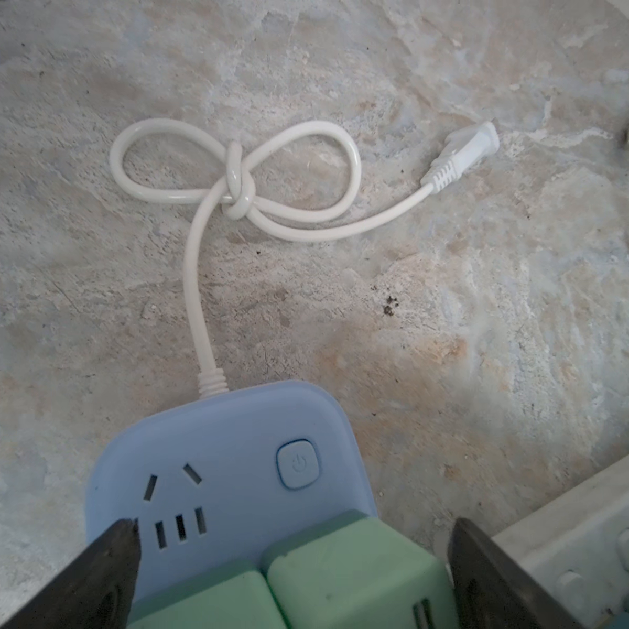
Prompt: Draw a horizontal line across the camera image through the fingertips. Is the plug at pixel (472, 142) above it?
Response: Yes.

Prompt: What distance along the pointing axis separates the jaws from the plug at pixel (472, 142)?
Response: Looks like 7.4 in.

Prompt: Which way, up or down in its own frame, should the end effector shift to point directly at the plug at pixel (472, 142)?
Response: You'd move up.

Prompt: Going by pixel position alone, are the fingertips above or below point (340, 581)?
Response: In the photo, the fingertips are above point (340, 581).

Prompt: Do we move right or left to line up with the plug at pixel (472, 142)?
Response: Hmm, right.

